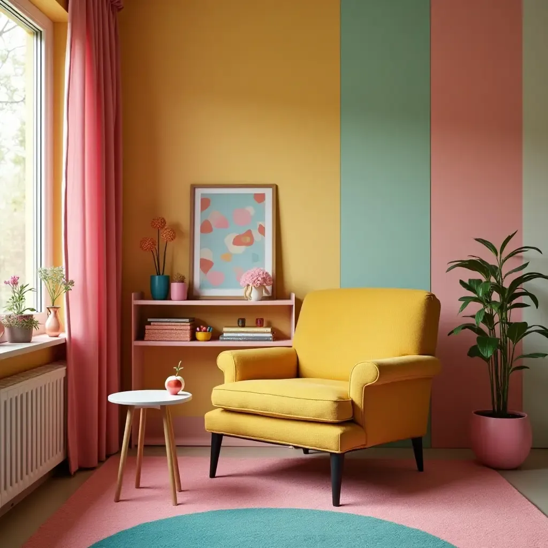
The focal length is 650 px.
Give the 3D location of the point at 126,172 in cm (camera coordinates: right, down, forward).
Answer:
(-92, -63, 403)

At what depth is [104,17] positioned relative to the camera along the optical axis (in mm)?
3666

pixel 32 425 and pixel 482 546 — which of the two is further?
pixel 32 425

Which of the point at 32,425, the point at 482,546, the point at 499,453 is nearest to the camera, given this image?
the point at 482,546

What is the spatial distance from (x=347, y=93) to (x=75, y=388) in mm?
2331

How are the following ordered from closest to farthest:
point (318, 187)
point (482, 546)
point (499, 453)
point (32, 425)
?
1. point (482, 546)
2. point (32, 425)
3. point (499, 453)
4. point (318, 187)

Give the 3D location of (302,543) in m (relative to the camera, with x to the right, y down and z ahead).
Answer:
(0.10, 0.98, 2.36)

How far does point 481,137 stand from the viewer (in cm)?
393

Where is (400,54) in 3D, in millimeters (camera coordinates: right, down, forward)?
(767, -1334, 3947)

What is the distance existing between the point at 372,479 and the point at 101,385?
1.50m

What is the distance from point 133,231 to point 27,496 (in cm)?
171

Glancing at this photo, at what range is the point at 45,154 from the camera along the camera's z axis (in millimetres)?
3500

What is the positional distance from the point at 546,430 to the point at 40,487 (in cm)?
285

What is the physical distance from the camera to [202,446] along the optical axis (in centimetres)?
386

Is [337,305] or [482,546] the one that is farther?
[337,305]

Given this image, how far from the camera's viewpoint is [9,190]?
321cm

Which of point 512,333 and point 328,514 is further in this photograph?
point 512,333

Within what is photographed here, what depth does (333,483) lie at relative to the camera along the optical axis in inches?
110

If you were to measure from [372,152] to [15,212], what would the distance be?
6.79 ft

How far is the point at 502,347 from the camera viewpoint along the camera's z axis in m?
3.52

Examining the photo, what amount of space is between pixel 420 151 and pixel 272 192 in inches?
36.7

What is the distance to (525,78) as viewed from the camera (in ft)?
12.8

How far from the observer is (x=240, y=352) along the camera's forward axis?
10.9ft
